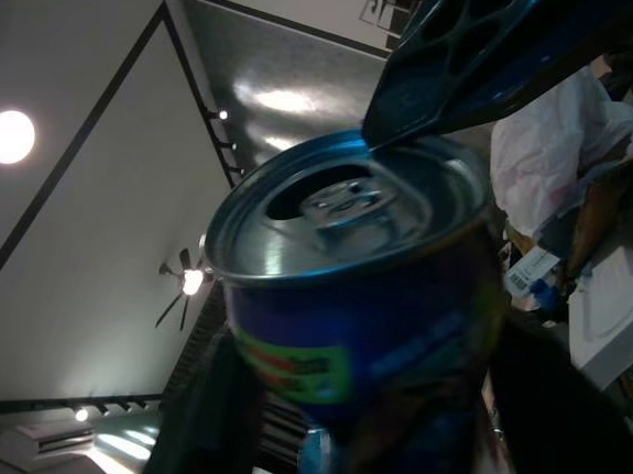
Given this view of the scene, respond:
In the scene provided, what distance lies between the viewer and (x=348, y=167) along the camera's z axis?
89mm

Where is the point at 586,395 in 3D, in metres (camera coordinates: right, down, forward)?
(0.044, 0.026, 0.070)

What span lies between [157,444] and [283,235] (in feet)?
0.126

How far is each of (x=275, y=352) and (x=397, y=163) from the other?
0.041 metres

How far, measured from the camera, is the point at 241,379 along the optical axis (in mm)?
70

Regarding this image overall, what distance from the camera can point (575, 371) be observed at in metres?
0.073

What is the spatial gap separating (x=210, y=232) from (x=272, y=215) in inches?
0.47

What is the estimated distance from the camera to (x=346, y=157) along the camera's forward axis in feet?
0.298

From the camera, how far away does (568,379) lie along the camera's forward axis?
7.2 centimetres

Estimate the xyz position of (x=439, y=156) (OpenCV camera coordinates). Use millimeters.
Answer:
(22, -14, 79)

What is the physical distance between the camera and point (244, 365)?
7.0cm

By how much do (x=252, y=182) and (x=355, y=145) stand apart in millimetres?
23

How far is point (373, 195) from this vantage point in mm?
78

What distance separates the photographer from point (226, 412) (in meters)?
0.069

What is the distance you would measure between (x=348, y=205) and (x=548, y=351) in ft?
0.139

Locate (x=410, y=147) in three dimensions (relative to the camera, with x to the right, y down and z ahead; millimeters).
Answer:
(18, -17, 86)

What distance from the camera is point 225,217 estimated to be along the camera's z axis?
3.37 inches
